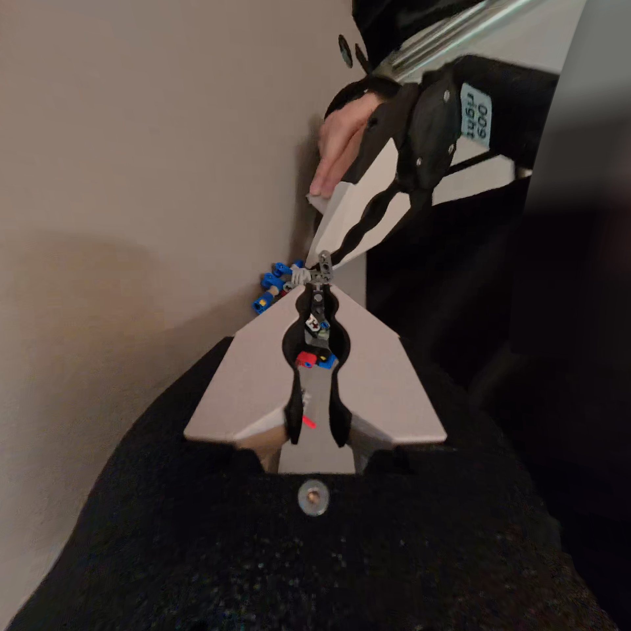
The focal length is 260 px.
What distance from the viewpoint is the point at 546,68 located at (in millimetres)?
2150

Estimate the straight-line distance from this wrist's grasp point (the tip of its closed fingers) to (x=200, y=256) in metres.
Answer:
0.073

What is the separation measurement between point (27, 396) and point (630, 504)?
0.375 meters

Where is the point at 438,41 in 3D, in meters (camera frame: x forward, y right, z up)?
(2.516, 1.167, 2.607)

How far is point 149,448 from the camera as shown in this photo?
6.2 cm

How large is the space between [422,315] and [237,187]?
232mm

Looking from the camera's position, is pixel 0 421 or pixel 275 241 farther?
pixel 275 241

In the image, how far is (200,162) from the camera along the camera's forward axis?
0.541ft

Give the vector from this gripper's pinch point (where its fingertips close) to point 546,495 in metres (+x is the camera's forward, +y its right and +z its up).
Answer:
(0.073, 0.197, -0.168)

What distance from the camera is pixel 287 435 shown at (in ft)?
0.239

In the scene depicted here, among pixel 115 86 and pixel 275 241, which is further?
pixel 275 241

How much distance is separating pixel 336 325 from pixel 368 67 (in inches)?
18.70

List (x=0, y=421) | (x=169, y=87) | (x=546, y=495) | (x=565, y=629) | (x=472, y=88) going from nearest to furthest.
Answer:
(x=565, y=629), (x=0, y=421), (x=169, y=87), (x=472, y=88), (x=546, y=495)

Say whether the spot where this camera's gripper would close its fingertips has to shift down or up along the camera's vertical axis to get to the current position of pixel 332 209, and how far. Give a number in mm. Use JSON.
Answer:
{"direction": "up", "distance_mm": 60}

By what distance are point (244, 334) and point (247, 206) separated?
0.129 m

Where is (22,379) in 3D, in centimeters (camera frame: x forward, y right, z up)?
(9.8, -10.8, -2.4)

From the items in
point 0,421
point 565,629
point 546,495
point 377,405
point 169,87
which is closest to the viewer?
point 565,629

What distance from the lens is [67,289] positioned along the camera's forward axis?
0.361 feet

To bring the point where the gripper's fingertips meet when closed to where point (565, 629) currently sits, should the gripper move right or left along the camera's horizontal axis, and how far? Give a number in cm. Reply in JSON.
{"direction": "right", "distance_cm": 3.5}

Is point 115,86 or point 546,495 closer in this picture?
point 115,86

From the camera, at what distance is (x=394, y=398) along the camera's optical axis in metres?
0.074

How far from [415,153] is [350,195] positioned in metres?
0.062

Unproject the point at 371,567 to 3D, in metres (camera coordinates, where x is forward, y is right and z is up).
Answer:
(0.042, 0.009, -0.040)

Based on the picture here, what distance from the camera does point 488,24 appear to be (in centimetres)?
241.2

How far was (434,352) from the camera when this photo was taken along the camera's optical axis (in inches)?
11.51

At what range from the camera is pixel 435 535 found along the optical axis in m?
0.045

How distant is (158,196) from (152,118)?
0.043m
